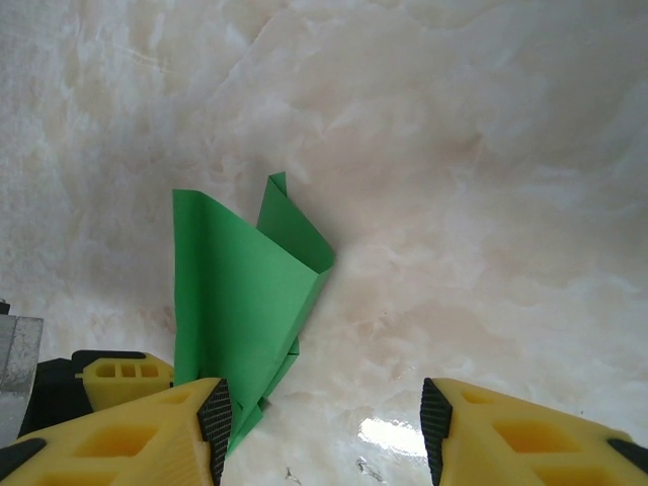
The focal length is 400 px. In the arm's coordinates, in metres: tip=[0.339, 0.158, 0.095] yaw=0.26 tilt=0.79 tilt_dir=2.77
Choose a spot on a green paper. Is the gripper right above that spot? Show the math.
Green paper: at (248, 280)
Where the gripper would land: (459, 332)
Gap right in the image ≈ -0.083 m
Gap up in the image ≈ 0.019 m
Image right, in the arm's axes = (cos(yaw), sin(yaw)) = (cos(0.26), sin(0.26)) = (0.966, 0.257)
Image up, in the arm's axes = (-sin(yaw), cos(yaw)) = (-0.257, 0.966)
Move = gap right × image right + gap up × image up = -0.083 × (0.966, 0.257) + 0.019 × (-0.257, 0.966) = (-0.085, -0.003) m
Goal = tip + move = (0.339, 0.158) + (-0.085, -0.003) = (0.254, 0.155) m
Distance to move = √((-0.085)² + (-0.003)²) = 0.085 m
Lined up (within 0.02 m)? 0.085 ≥ 0.02, so no
